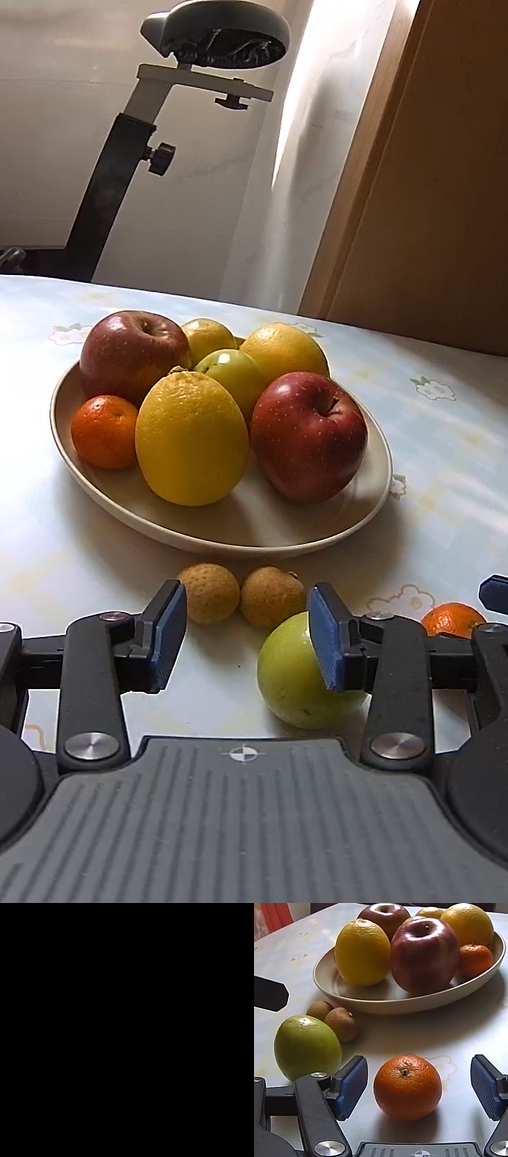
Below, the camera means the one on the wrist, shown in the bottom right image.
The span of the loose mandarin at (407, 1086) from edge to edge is 3.7 cm.
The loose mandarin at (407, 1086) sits 14.7 cm from the camera.
